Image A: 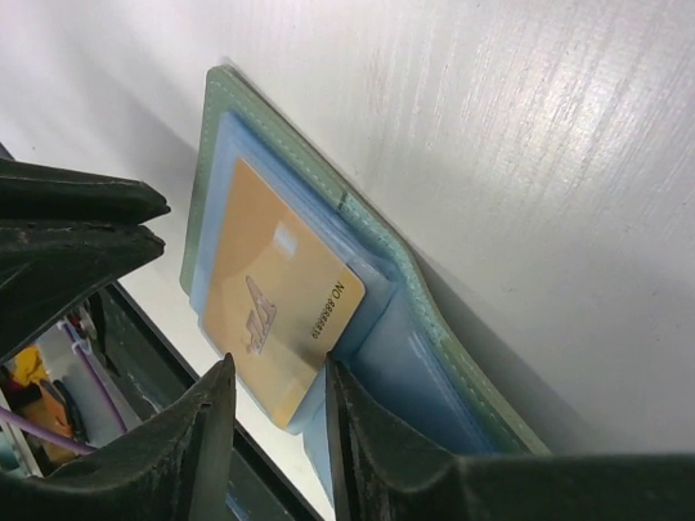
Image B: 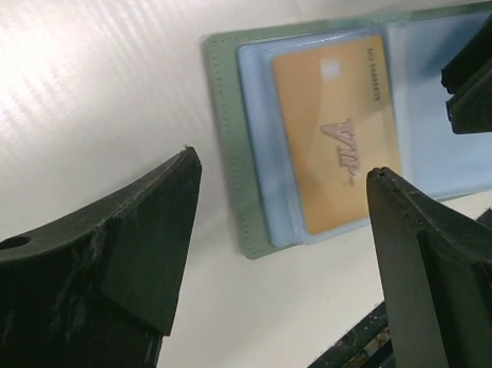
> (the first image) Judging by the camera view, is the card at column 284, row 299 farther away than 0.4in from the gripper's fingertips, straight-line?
yes
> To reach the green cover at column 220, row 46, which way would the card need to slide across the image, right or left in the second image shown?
left
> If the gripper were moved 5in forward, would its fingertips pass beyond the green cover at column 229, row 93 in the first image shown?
yes
